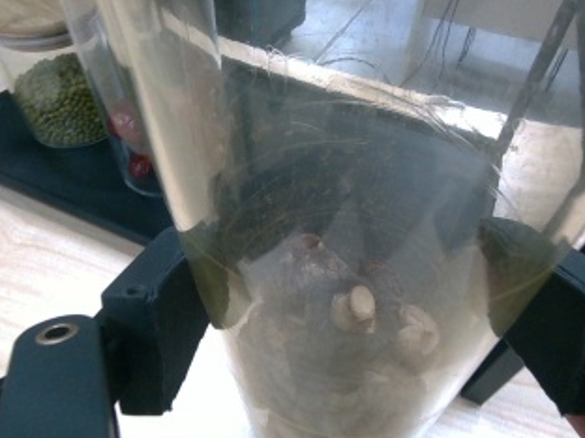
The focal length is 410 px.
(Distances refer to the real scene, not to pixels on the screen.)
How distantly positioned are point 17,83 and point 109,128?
77mm

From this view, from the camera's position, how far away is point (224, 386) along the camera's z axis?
193mm

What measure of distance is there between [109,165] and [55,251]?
0.228 feet

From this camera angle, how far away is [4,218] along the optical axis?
0.857ft

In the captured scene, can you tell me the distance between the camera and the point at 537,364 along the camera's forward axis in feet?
0.25

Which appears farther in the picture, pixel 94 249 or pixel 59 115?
pixel 59 115

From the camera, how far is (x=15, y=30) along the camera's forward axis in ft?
0.75

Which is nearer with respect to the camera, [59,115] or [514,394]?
[514,394]

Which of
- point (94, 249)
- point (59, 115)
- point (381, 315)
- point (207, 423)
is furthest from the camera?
point (59, 115)

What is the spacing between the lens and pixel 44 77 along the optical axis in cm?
25.6

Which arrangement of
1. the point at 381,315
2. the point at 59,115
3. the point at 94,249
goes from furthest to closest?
the point at 59,115 > the point at 94,249 > the point at 381,315

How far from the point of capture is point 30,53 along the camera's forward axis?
0.796 feet

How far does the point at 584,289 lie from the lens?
2.57 inches

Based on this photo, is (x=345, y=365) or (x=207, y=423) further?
(x=207, y=423)

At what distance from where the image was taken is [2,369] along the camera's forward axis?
0.20 meters

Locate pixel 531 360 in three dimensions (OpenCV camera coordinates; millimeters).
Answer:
(48, 28, 78)

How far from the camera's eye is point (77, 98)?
272 mm

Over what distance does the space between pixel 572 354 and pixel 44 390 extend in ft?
0.27

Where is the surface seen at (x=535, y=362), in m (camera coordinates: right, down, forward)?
(0.048, 0.028, 0.077)

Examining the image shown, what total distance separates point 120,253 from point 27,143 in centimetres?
12.6

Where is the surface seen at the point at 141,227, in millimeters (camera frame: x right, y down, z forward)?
(-89, 5, 247)

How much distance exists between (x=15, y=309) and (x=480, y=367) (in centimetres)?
23.1

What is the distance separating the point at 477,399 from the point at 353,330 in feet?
0.53
